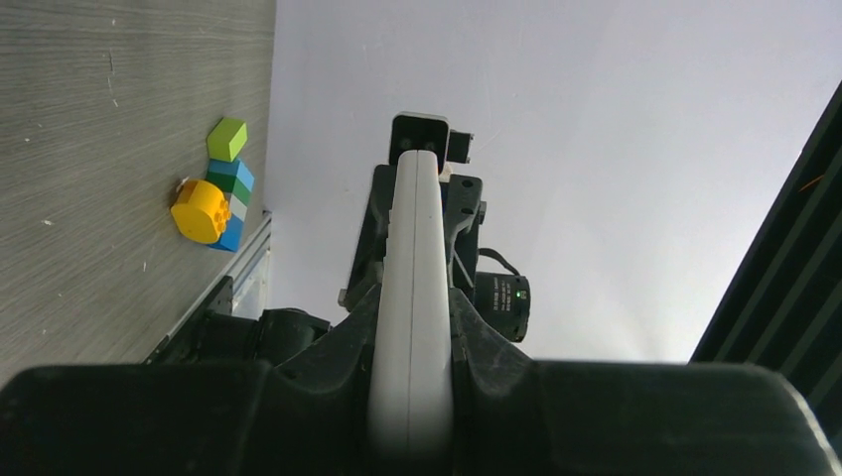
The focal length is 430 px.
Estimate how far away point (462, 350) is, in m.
0.09
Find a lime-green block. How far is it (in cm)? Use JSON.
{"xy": [229, 136], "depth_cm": 46.7}
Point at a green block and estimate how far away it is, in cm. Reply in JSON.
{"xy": [232, 187], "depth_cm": 47.1}
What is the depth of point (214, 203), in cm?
41.3
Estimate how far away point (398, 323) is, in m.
0.09
